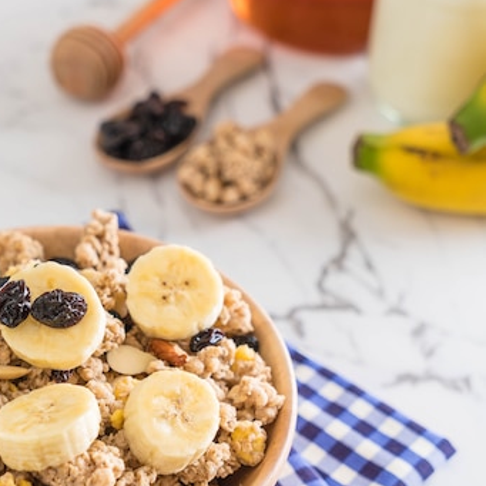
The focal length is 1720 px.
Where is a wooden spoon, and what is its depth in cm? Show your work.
Position in the image: (281, 140)
Opposite edges: (211, 211), (337, 84)
Size in pixels = √((337 − 211)² + (211 − 84)²) = 179 px
True size ≈ 7.7 cm
Distance from the camera = focal length × true size ÷ size in pixels = 1720 × 7.7 ÷ 179 = 74.0 cm
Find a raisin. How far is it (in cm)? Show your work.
Position in the image: (59, 308)
Opposite edges: (32, 309), (86, 307)
Size in pixels = √((86 − 32)² + (309 − 307)²) = 54 px
True size ≈ 1.7 cm
Distance from the camera = focal length × true size ÷ size in pixels = 1720 × 1.7 ÷ 54 = 54.1 cm
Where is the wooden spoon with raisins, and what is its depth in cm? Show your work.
Position in the image: (168, 117)
Opposite edges: (104, 164), (261, 52)
Size in pixels = √((261 − 104)² + (164 − 52)²) = 193 px
True size ≈ 8.1 cm
Distance from the camera = focal length × true size ÷ size in pixels = 1720 × 8.1 ÷ 193 = 72.2 cm
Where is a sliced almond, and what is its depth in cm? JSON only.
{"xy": [2, 371], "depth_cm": 54.5}
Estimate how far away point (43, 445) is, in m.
0.518
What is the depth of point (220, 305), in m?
0.566
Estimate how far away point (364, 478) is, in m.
0.593
